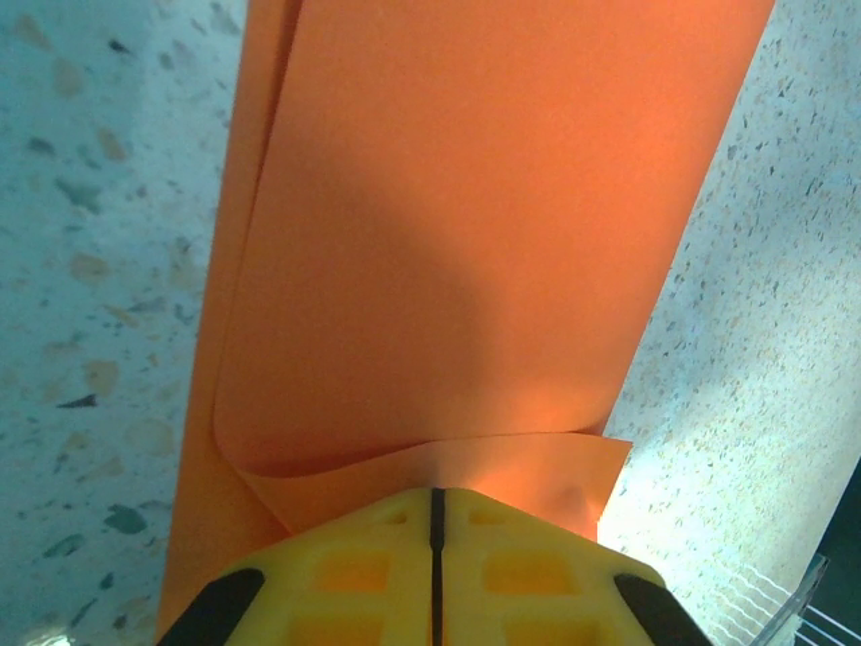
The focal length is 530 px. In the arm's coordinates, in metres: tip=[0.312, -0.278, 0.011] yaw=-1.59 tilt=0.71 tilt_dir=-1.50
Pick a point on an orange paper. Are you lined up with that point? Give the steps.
Orange paper: at (462, 181)
Where the gripper would land if it went straight down: (429, 507)
Error right in the image ≈ 0.006 m
Error up in the image ≈ 0.057 m
Image right, in the arm's axes = (cos(yaw), sin(yaw)) = (cos(-1.59), sin(-1.59)) = (-0.019, -1.000)
Image up, in the arm's axes = (-sin(yaw), cos(yaw)) = (1.000, -0.019)
Move = error right × image right + error up × image up = 0.006 × (-0.019, -1.000) + 0.057 × (1.000, -0.019) = (0.057, -0.007) m
New position = tip + move = (0.312, -0.278) + (0.057, -0.007) = (0.369, -0.285) m
Distance to move = √(0.057² + (-0.007)²) = 0.057 m
Lined up (within 0.02 m)? 0.057 ≥ 0.02, so no
